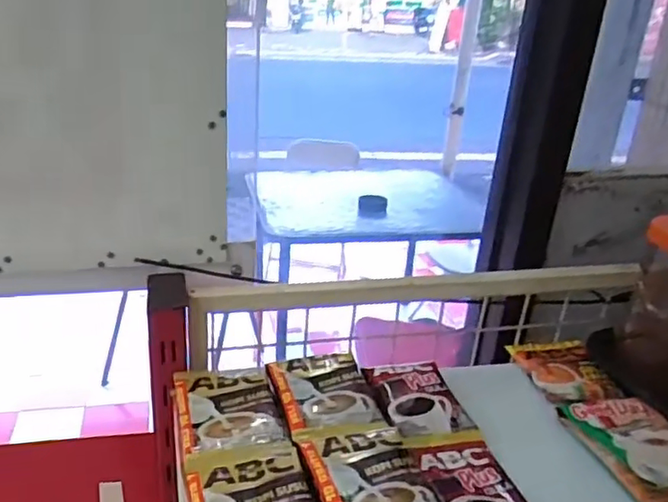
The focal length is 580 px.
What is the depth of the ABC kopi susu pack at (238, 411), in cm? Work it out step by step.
Edge pixels: (176, 415), (283, 415)
Physical size ~ 9.2 cm
Apparent size = 283 - 176 = 107 px
Depth = focal length * physical size / apparent size = 580 * 9.2 / 107 = 49.9 cm
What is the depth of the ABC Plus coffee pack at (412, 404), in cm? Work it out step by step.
Edge pixels: (362, 369), (477, 430)
Physical size ~ 11.8 cm
Apparent size = sqrt((477 - 362)**2 + (430 - 369)**2) = 130 px
Depth = focal length * physical size / apparent size = 580 * 11.8 / 130 = 52.6 cm
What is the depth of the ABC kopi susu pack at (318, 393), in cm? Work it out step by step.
Edge pixels: (266, 366), (384, 422)
Physical size ~ 11.7 cm
Apparent size = sqrt((384 - 266)**2 + (422 - 366)**2) = 131 px
Depth = focal length * physical size / apparent size = 580 * 11.7 / 131 = 51.8 cm
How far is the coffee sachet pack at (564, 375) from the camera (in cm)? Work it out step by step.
Edge pixels: (505, 346), (623, 397)
Physical size ~ 13.2 cm
Apparent size = sqrt((623 - 505)**2 + (397 - 346)**2) = 129 px
Depth = focal length * physical size / apparent size = 580 * 13.2 / 129 = 59.3 cm
